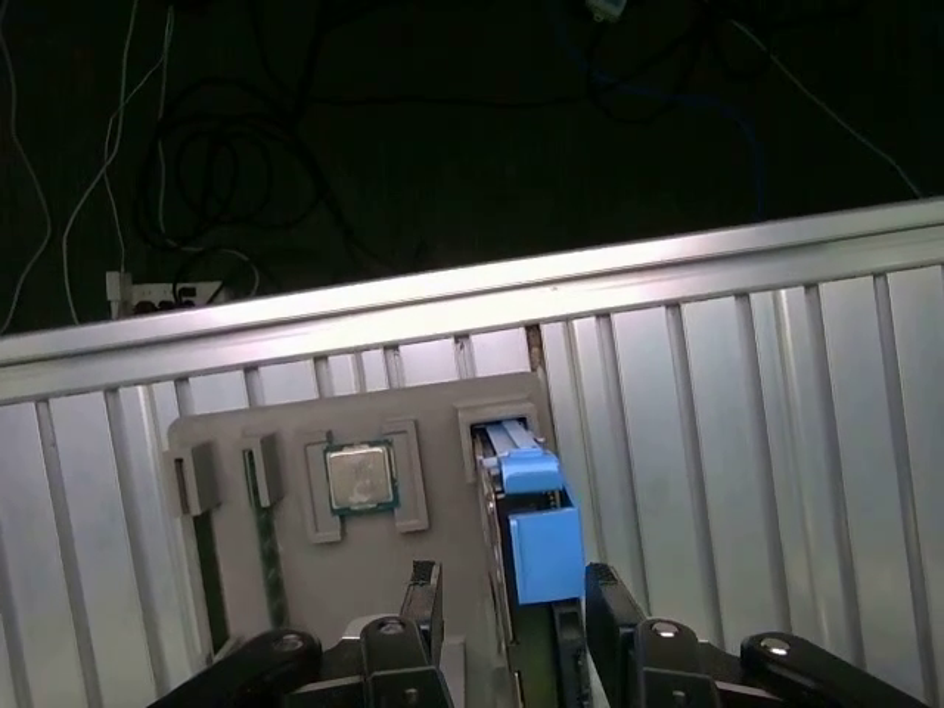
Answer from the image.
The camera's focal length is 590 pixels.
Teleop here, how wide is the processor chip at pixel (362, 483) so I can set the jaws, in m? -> Roughly 0.034 meters.
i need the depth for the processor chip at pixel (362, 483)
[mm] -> Roughly 308 millimeters.
